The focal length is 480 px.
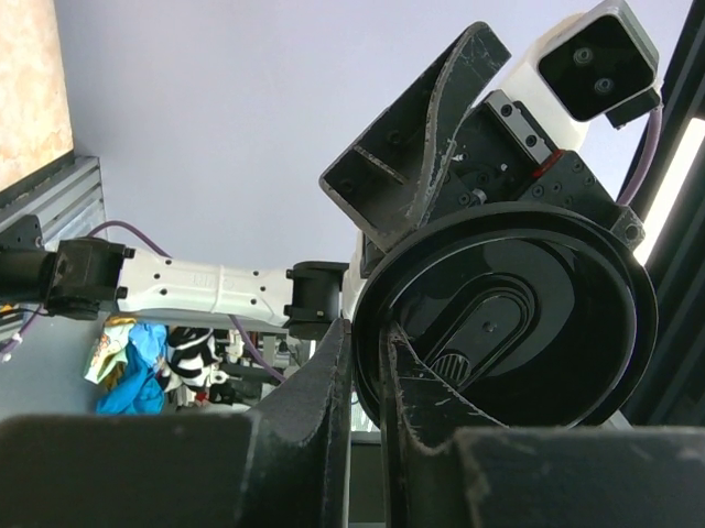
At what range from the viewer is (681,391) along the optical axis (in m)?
2.73

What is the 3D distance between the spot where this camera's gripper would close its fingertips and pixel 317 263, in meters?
0.46

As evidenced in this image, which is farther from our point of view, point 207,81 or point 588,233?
point 207,81

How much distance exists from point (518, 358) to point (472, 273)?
0.119 ft

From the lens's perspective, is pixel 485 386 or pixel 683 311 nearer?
pixel 485 386

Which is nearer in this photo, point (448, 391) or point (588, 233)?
point (448, 391)

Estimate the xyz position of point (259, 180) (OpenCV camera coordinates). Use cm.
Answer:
(-16.3, -14.6, 83.9)

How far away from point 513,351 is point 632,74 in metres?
0.16

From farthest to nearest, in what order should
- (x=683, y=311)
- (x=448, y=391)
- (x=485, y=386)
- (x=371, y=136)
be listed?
(x=683, y=311)
(x=371, y=136)
(x=485, y=386)
(x=448, y=391)

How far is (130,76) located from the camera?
2.436 ft

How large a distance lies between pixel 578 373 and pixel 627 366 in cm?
1.5

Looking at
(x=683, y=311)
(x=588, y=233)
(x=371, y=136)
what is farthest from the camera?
(x=683, y=311)

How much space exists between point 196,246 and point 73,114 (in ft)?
0.95

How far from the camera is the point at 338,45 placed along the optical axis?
0.74m

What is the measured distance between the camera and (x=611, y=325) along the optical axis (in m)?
0.14

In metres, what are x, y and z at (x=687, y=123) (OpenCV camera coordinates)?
(1.910, -0.800, 2.627)

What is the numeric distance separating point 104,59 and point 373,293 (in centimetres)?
77.5

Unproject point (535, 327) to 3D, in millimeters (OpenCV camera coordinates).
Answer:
(59, 20, 150)

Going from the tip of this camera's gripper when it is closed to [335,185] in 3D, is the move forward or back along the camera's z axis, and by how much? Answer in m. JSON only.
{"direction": "forward", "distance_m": 0.063}

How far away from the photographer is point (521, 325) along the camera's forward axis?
14.9 centimetres

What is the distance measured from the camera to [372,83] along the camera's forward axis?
765mm

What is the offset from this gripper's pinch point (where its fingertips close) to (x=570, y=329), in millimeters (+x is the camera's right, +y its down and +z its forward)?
(65, 2, 1)

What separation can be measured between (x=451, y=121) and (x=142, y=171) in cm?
75.3

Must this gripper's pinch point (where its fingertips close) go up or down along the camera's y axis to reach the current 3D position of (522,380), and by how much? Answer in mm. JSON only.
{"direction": "down", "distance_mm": 20}

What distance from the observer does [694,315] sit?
2667 millimetres

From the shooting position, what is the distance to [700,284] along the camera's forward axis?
8.565 ft

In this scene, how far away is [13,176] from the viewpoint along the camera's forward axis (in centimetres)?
57.9
